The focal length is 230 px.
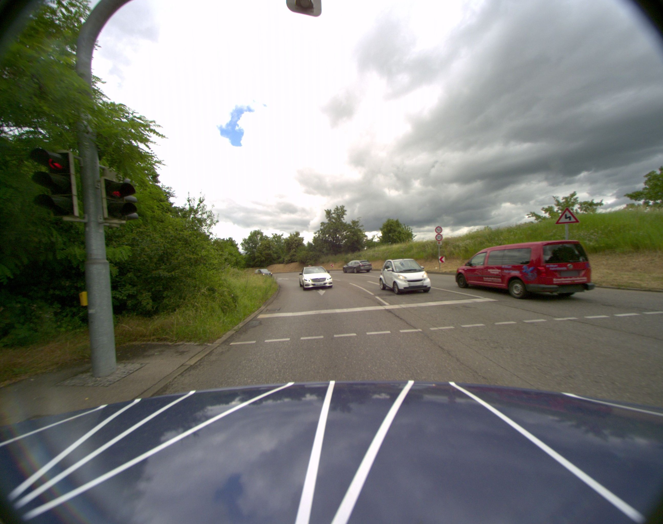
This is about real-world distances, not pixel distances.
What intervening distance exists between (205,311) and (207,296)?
20.7 inches

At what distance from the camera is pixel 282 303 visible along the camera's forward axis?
1052 cm

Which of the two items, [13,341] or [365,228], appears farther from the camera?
[365,228]

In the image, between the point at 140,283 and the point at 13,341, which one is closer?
the point at 13,341

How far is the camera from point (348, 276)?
22300 mm

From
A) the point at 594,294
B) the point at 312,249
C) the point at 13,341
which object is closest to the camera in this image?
the point at 13,341

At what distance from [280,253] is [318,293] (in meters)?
47.4

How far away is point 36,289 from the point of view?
4.23 metres

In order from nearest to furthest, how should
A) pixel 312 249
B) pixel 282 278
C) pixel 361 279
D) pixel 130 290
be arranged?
pixel 130 290
pixel 361 279
pixel 282 278
pixel 312 249

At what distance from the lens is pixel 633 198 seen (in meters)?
24.9

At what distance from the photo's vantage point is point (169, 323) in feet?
16.6

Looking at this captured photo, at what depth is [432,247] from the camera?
25.4m

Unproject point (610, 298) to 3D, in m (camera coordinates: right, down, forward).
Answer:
(6.97, 0.85, 5.84)

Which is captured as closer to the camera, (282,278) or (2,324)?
(2,324)

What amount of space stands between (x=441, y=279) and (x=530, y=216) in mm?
28585

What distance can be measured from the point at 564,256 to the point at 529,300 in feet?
6.74

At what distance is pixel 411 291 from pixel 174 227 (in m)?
9.38

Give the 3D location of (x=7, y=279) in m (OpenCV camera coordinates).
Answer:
(-5.02, 0.23, 3.59)

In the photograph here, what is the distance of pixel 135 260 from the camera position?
18.2 feet

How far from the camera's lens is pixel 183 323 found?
4987mm

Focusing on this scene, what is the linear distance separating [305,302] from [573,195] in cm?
3725

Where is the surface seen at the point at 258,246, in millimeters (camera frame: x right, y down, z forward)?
(-19059, -4724, 59673)

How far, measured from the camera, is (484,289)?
938cm
